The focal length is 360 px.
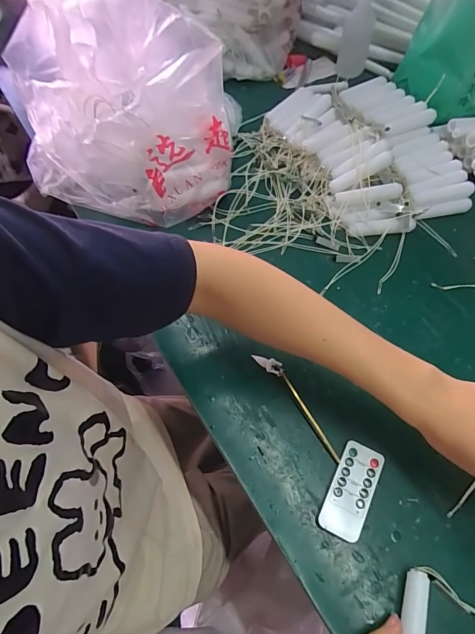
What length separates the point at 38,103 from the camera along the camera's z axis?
49.8cm

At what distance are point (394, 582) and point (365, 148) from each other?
20.16 inches

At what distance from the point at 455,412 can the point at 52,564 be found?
1.040 feet

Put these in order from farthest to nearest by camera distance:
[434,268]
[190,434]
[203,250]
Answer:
[190,434], [434,268], [203,250]

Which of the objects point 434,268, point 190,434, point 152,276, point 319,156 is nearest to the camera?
point 152,276

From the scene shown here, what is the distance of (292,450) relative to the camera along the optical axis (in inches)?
13.54

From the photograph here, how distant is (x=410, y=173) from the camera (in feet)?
1.699

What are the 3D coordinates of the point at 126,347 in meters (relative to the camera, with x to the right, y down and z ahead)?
(-0.351, 0.105, 1.194)

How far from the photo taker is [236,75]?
68.6 centimetres

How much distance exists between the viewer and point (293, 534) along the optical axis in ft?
0.997

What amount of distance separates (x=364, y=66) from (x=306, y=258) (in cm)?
48.1

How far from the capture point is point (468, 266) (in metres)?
0.456

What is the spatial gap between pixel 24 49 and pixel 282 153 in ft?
1.248

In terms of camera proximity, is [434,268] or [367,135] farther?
[367,135]

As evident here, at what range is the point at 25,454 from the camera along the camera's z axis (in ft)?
0.856

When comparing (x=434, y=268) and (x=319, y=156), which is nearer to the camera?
(x=434, y=268)

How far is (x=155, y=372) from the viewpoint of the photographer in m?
1.106

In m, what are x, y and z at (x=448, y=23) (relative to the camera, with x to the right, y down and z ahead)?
(0.302, -0.413, 0.534)

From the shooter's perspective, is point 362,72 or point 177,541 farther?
point 362,72

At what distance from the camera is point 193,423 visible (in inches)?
25.46

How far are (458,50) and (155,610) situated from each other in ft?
2.912

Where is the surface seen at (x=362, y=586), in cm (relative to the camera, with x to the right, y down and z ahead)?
(10.5, 22.7, 28.0)

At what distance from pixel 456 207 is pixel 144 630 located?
0.714 meters
